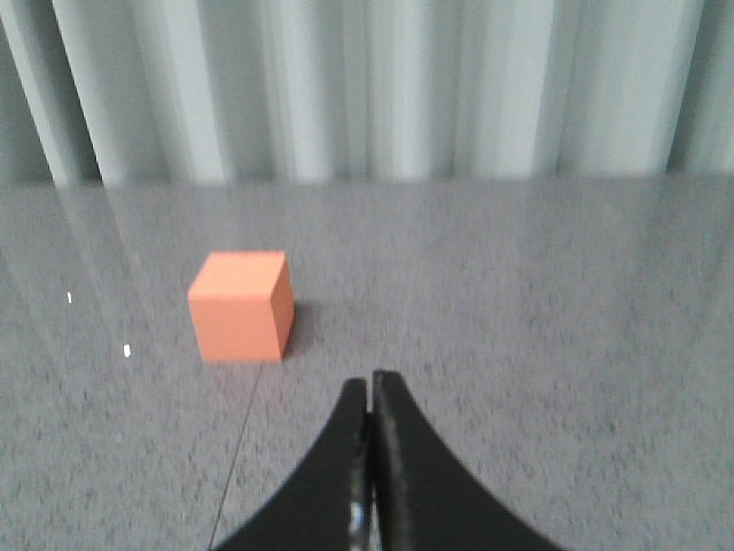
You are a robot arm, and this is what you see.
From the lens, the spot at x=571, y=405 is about 0.38 meters away.
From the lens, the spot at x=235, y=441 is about 0.37 meters away.
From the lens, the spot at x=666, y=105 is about 0.66 meters away.
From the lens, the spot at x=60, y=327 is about 0.48 meters away.
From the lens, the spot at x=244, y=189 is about 0.71 meters away.
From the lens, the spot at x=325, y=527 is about 0.07 meters away.
